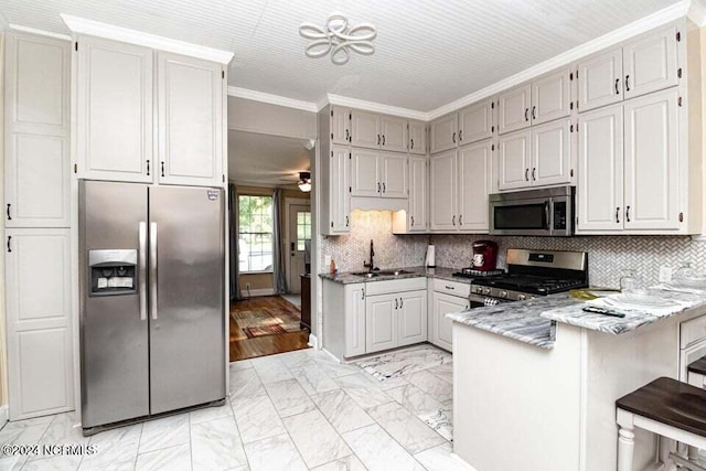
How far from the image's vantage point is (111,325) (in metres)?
2.38

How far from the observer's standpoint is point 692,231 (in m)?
2.28

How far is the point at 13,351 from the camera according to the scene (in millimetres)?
2488

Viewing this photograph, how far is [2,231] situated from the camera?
2424mm

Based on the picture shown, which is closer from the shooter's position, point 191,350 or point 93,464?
point 93,464

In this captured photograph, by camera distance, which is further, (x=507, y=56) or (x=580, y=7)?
(x=507, y=56)

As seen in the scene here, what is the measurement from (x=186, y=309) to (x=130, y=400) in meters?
0.68

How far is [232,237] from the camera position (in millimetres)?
7121

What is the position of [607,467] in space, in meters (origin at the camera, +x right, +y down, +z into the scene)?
(1.12, 1.02, 1.58)

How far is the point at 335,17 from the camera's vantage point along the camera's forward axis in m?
1.82

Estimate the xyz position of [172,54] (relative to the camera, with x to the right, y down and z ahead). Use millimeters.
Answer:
(-1325, -1329, 2635)

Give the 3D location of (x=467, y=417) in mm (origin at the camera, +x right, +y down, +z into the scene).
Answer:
(632, 1007, 1985)

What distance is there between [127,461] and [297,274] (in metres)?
5.98

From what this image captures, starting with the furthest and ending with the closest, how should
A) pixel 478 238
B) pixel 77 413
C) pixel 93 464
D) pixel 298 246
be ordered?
pixel 298 246 → pixel 478 238 → pixel 77 413 → pixel 93 464

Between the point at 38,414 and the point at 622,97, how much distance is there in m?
4.70

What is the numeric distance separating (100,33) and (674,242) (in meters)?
4.22

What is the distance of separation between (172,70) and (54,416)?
8.69 feet

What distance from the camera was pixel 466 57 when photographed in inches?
115

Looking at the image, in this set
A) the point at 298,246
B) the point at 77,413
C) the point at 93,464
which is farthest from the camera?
the point at 298,246

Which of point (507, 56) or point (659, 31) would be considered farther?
point (507, 56)

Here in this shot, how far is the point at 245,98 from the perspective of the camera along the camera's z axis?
3617 mm

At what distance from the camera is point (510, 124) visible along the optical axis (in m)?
3.33

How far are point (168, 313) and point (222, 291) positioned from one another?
39 cm
